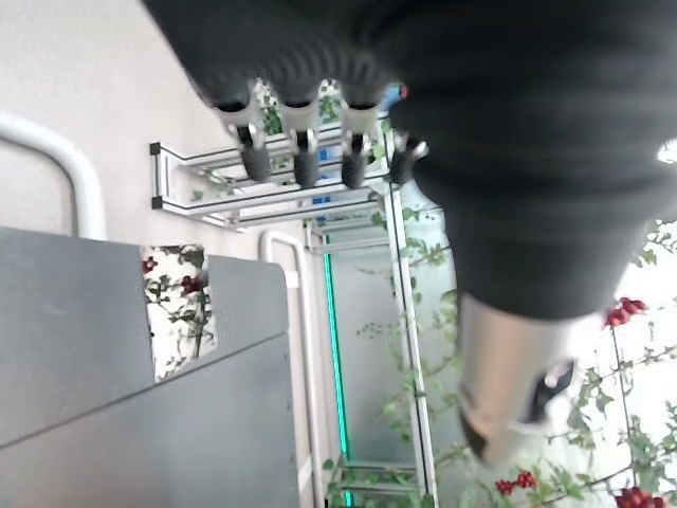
I want to know how far point [472, 383] is from the camera. 8.6 cm
I need the depth offset of point [197, 213] relative to point [203, 360], please. 63.0 cm
In this picture, how far from the camera is point [90, 32]? 81.2 cm
I wonder if point [401, 121] is further away from the camera than point [302, 94]. Return a boolean. False
In three-dimensional space, how far apart are point [302, 94] and point [197, 213]? 103.6 cm
Could you estimate how far point [263, 34] is from the camera? 7.3 cm
